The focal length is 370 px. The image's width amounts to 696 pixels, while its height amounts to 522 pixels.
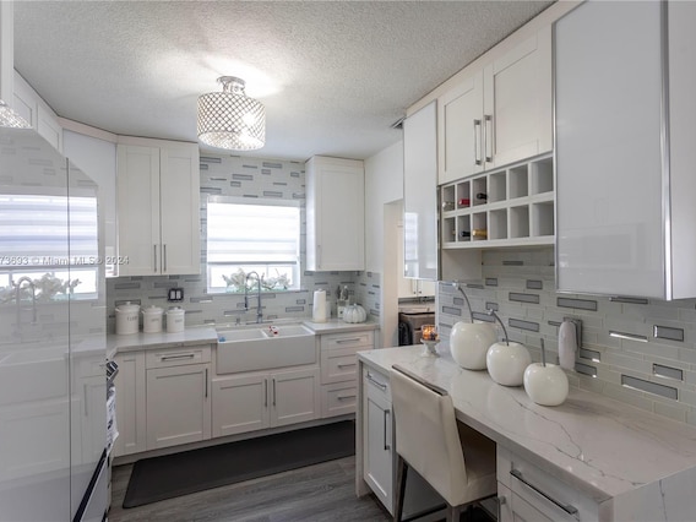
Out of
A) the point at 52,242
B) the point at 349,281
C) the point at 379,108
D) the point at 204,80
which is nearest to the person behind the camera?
the point at 52,242

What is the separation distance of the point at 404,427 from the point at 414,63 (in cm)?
182

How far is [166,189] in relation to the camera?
3.20 m

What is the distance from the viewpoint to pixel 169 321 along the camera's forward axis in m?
3.24

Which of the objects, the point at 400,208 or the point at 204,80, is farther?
the point at 400,208

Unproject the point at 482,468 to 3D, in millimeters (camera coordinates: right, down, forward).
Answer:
(571, 880, 1554)

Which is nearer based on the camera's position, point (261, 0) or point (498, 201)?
point (261, 0)

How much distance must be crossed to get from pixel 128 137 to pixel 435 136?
248cm

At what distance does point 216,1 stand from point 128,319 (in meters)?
2.55

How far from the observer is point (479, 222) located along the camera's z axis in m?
1.94

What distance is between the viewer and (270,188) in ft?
12.5

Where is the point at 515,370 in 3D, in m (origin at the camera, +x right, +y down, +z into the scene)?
(0.76, 0.50, 1.65)

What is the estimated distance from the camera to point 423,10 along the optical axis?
1530 mm

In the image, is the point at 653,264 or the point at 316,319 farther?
the point at 316,319

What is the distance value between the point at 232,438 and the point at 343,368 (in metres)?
1.08

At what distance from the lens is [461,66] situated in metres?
1.97

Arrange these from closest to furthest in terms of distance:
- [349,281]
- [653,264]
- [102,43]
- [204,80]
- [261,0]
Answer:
[653,264] < [261,0] < [102,43] < [204,80] < [349,281]

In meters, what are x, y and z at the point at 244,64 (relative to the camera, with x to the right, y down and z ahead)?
(-0.53, -1.02, 1.96)

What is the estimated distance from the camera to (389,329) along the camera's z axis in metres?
3.46

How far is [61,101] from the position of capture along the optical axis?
2418 millimetres

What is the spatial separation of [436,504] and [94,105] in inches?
126

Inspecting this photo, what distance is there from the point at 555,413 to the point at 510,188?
0.97 m

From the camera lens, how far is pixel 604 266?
1.20m
